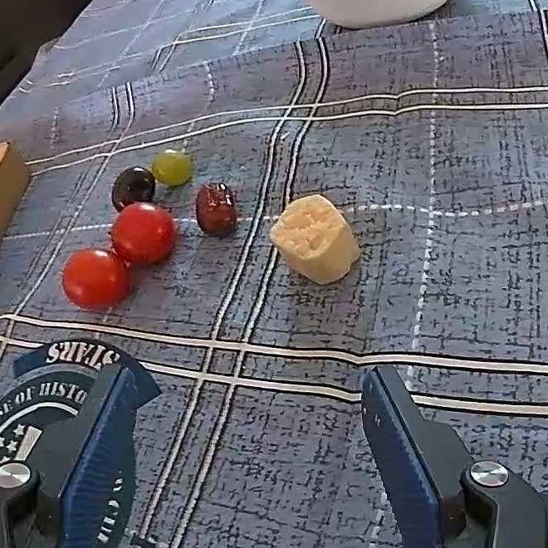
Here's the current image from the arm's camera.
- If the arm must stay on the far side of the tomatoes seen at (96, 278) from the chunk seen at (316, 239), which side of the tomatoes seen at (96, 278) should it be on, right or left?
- left
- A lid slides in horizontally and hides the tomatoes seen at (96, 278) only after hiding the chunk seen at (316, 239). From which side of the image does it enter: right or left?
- right
